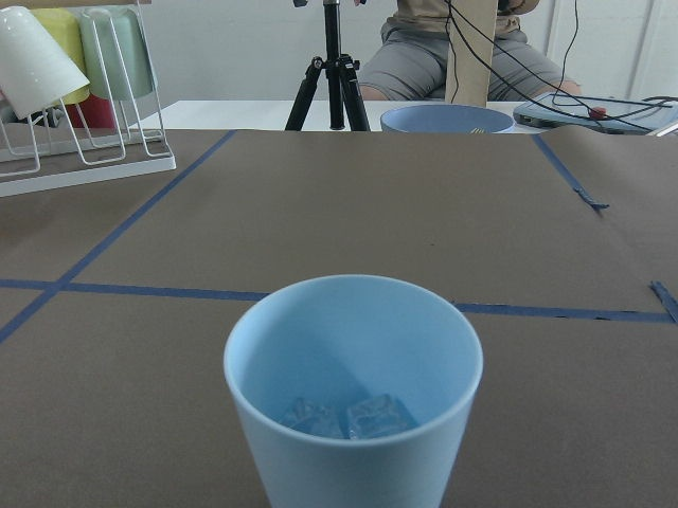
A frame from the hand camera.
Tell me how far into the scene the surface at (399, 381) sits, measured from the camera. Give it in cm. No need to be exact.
19 centimeters, roughly.

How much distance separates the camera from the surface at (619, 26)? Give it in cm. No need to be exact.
About 225 centimeters.

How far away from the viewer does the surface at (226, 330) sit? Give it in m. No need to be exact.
Estimated at 0.29 meters.

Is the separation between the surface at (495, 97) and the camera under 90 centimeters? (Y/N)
N

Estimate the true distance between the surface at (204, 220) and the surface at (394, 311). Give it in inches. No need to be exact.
That's roughly 11 inches.

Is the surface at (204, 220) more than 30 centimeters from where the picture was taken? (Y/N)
Y

